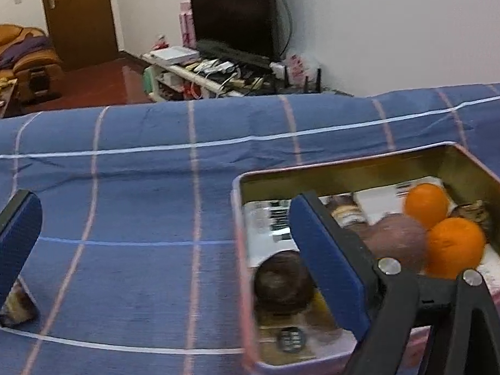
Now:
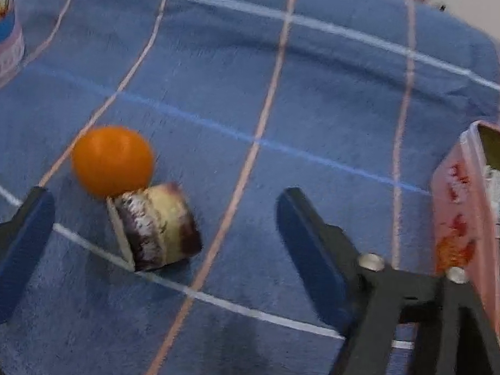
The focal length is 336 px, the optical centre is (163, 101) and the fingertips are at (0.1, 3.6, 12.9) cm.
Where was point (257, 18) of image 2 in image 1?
[73, 160]
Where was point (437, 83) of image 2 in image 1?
[220, 158]
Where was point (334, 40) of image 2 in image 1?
[129, 158]
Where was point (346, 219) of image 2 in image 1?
[152, 277]
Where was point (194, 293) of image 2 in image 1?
[42, 337]
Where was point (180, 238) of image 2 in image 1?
[22, 307]
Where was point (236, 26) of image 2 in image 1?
[62, 169]
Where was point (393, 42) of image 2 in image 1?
[174, 143]
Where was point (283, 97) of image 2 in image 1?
[101, 209]
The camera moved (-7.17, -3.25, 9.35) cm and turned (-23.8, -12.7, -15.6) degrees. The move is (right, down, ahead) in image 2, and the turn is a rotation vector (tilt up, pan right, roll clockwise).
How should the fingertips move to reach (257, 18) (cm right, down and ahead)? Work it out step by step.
In image 1: (73, 160)
Lens distortion: too large to triangulate
Estimated depth: about 21.5 cm
Right of the camera: about 6.4 cm
Down from the camera: about -5.6 cm
Offset = (right, down, depth) - fingertips = (6.4, -5.6, 21.5) - (0.1, 3.6, 12.9) = (6.3, -9.2, 8.6) cm
Between the fingers? no
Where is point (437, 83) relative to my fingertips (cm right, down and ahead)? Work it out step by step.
In image 1: (220, 158)
Lens distortion: too large to triangulate
Estimated depth: about 16.6 cm
Right of the camera: about 18.1 cm
Down from the camera: about -1.2 cm
Offset = (right, down, depth) - fingertips = (18.1, -1.2, 16.6) - (0.1, 3.6, 12.9) = (18.0, -4.8, 3.7) cm
Between the fingers? no
